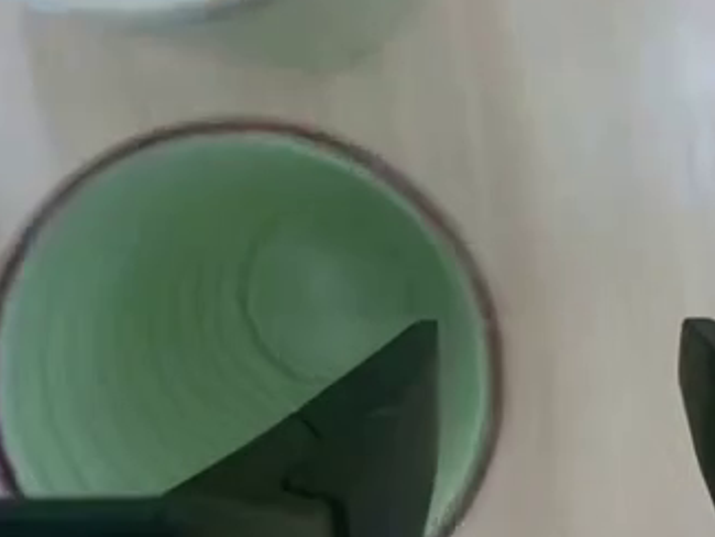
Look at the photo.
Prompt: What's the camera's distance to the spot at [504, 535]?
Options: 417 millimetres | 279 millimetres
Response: 279 millimetres

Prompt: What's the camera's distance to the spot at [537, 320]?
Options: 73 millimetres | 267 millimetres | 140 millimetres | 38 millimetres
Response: 267 millimetres

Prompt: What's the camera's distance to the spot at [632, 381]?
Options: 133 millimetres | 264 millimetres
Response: 264 millimetres

